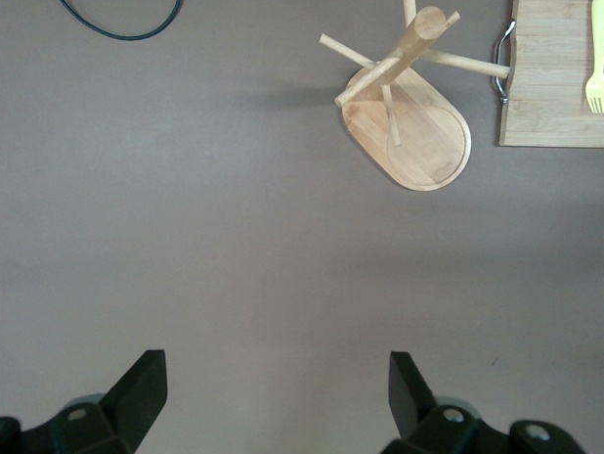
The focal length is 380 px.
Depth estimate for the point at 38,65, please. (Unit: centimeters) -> Estimated at 57.6 centimeters.
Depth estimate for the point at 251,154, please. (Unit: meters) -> The point at 251,154 sits about 0.593 meters away.
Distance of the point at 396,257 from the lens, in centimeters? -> 61.5 centimeters or so.
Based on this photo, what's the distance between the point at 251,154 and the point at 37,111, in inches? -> Roughly 13.4 inches.
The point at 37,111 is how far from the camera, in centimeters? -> It's about 58.7 centimeters away.
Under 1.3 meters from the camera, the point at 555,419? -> yes
